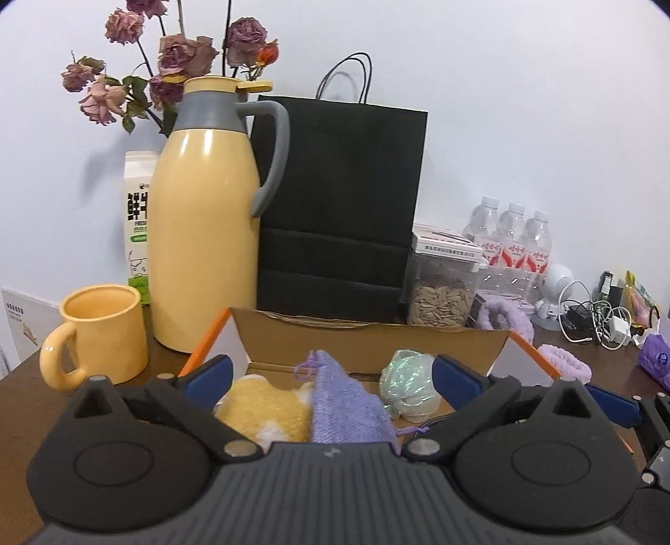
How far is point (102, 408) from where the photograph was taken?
0.07m

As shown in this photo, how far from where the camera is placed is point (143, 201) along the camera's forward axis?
0.38 metres

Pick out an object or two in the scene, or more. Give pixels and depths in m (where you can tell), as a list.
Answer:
- yellow plush (264, 413): 0.183 m
- open cardboard box (369, 342): 0.320 m
- seed jar (444, 294): 0.450 m
- yellow mug (99, 333): 0.227 m
- worktop (25, 377)
- black paper bag (339, 201): 0.437 m

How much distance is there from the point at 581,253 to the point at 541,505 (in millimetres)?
754

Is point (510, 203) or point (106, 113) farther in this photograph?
point (510, 203)

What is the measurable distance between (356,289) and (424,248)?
120mm

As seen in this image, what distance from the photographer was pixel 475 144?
500mm

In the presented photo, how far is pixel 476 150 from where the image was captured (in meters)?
0.50

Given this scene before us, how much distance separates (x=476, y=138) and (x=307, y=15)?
39.5 cm

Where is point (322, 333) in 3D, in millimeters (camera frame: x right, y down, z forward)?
(-10, 55, 316)

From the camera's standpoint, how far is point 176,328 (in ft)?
1.04

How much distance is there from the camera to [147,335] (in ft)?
1.14

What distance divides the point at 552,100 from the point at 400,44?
34.1 centimetres

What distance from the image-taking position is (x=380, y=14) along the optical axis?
16.63 inches

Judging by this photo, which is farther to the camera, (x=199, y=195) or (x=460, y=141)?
(x=460, y=141)

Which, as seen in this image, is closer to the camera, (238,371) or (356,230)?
(238,371)

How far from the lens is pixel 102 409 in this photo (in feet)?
0.24

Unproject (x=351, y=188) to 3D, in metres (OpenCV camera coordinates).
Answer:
(0.026, -0.128, 0.430)
